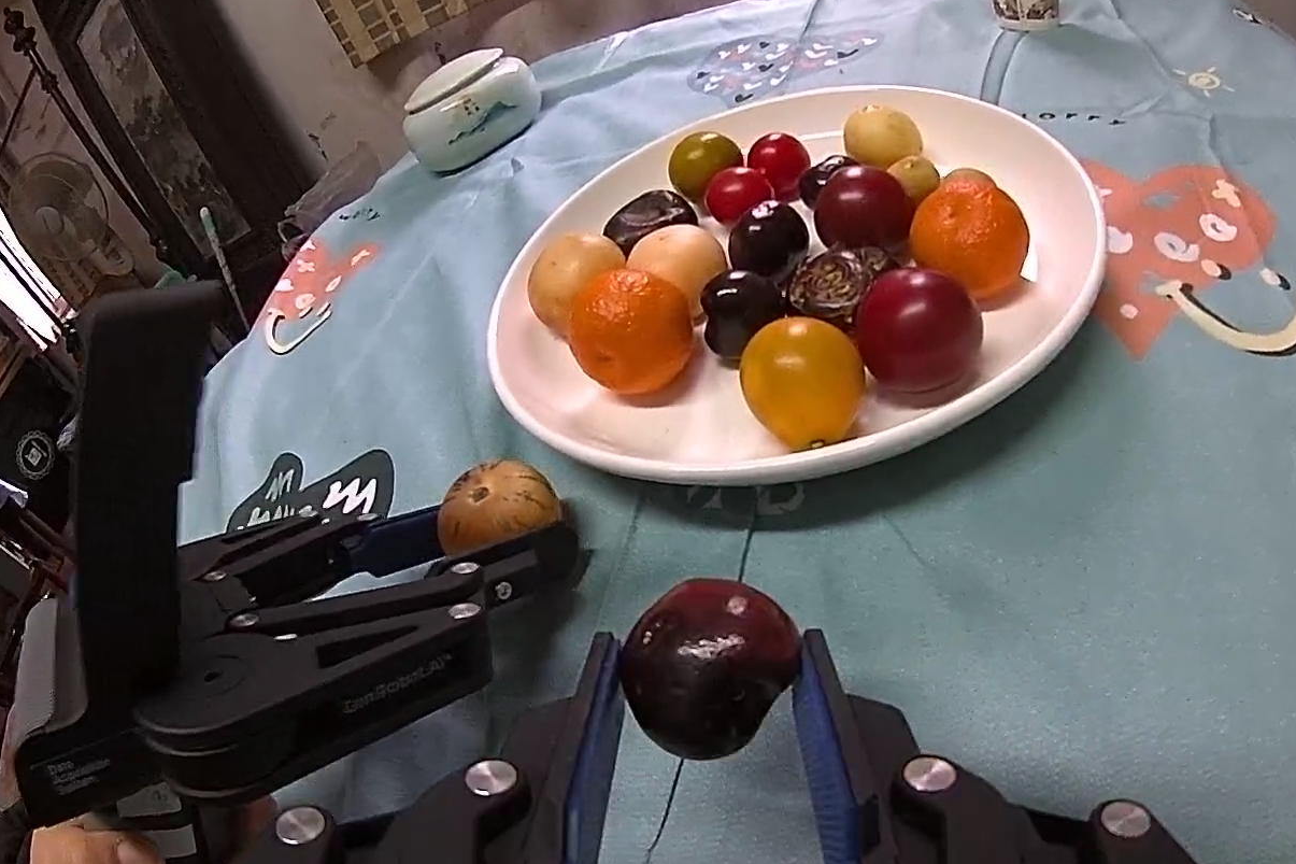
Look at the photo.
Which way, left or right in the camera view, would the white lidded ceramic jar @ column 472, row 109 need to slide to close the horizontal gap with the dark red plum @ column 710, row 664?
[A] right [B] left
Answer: [A] right
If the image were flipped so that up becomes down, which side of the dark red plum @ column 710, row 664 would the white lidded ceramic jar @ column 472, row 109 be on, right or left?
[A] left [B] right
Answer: [A] left
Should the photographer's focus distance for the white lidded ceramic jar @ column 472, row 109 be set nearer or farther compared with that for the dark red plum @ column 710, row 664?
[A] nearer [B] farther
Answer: [B] farther
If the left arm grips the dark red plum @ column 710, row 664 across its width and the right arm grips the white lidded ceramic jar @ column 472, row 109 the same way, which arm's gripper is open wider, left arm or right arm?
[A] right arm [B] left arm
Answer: [A] right arm
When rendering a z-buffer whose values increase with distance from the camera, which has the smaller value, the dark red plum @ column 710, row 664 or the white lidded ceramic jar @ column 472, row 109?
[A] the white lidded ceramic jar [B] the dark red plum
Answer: [B] the dark red plum
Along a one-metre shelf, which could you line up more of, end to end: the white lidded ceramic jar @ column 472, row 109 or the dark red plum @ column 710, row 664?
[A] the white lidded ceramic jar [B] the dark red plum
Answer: [B] the dark red plum
